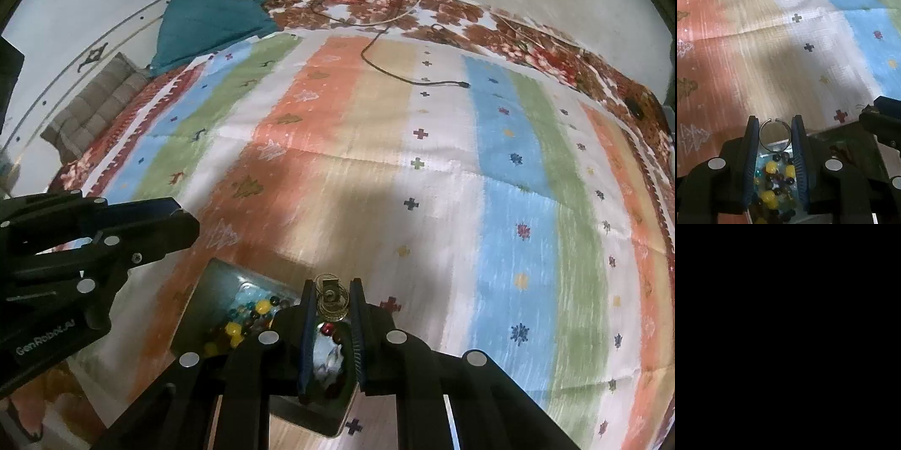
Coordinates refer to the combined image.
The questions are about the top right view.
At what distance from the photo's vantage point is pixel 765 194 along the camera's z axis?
8.76 inches

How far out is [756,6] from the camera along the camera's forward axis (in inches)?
12.97

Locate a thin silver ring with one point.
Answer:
(775, 123)

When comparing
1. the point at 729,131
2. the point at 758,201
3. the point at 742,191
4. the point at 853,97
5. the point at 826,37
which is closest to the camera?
the point at 742,191

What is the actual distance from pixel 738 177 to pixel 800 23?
0.307m

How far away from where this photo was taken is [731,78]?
0.281 metres

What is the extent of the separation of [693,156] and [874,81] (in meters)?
0.272

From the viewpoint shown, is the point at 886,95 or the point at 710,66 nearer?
the point at 710,66

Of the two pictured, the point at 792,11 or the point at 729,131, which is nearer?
the point at 729,131

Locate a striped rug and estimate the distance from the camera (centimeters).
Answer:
[734,19], 31.5 centimeters

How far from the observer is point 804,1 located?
13.82 inches

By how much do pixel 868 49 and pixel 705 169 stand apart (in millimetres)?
333

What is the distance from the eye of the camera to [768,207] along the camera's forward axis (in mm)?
223

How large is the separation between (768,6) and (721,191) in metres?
0.330

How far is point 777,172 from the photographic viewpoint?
243 millimetres

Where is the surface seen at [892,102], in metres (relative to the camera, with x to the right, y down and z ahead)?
(0.083, -0.005, 0.163)

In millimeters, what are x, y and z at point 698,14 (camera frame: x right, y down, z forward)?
(-144, -150, 304)

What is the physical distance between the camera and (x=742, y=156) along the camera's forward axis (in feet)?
0.286

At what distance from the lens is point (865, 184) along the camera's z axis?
0.072 m

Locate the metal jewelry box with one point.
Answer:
(808, 222)
